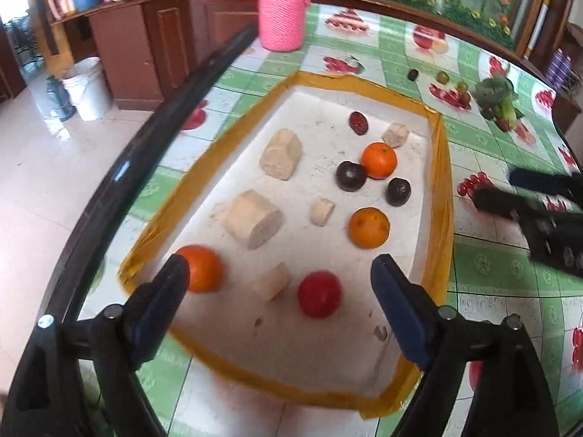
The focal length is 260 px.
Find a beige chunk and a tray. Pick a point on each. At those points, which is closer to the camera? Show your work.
Beige chunk: at (253, 219), depth ≈ 17.6 cm
Tray: at (327, 363), depth ≈ 14.2 cm
Comparison: 14.2 < 17.6
Closer to the camera: tray
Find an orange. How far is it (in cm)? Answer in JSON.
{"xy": [370, 227], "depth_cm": 18.3}
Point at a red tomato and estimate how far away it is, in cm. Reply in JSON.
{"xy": [320, 291], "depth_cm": 15.2}
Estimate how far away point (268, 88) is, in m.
0.33
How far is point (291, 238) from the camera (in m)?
0.20
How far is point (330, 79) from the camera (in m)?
0.29
